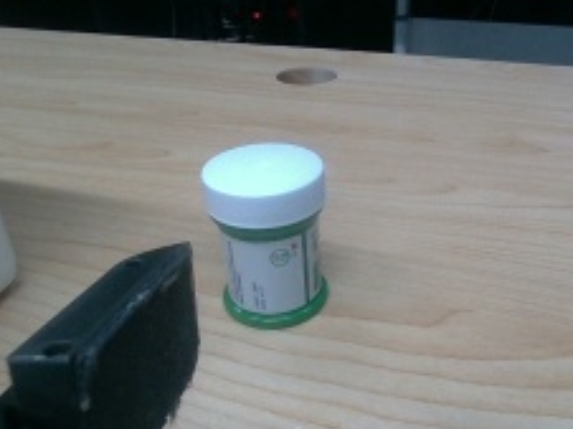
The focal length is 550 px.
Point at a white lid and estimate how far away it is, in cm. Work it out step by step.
Position in the image: (262, 178)
Edge pixels: (204, 185), (323, 185)
Size in pixels = 323 − 204 = 119 px
Real size ≈ 3.8 cm
Depth = focal length × real size / size in pixels = 550 × 3.8 / 119 = 17.6 cm
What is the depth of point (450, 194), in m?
0.28
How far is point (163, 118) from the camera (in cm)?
37.1
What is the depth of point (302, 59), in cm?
49.4
